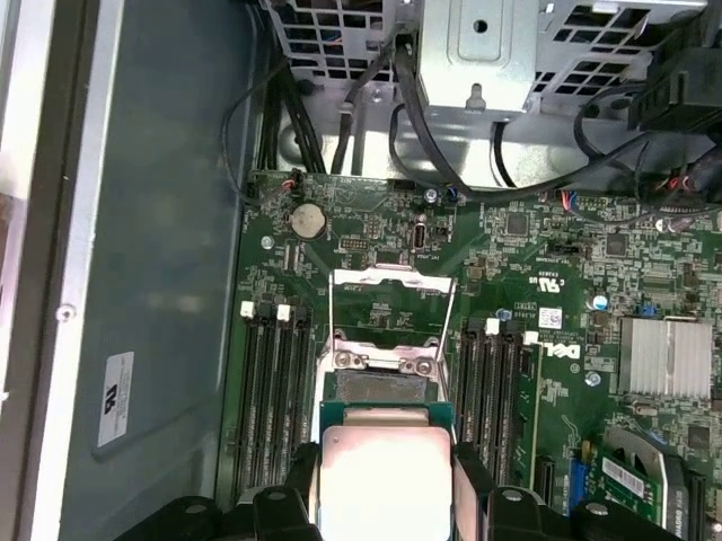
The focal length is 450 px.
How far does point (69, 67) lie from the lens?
12.0 cm

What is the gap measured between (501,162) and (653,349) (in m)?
0.136

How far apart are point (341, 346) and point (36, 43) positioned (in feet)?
0.972

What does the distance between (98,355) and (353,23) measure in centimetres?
18.9

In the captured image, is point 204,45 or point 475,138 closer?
point 204,45

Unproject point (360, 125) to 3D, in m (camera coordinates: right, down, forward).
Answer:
(0.001, -0.095, 0.284)

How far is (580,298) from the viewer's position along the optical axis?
258 millimetres

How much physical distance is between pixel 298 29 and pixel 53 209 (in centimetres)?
16.5

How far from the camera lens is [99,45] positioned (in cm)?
12.1

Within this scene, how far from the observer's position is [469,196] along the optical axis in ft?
0.808

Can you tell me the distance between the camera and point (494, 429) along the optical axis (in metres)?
0.252

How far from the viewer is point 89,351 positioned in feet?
0.449

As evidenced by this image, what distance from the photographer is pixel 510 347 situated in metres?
0.252

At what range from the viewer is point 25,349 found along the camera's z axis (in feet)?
0.378

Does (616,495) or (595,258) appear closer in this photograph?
(616,495)

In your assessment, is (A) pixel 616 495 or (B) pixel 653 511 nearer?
(B) pixel 653 511

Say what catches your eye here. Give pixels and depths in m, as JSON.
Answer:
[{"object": "bare motherboard", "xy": [529, 272], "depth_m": 0.260}]

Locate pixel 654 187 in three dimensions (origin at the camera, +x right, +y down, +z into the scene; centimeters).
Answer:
(17.2, -5.1, 25.8)
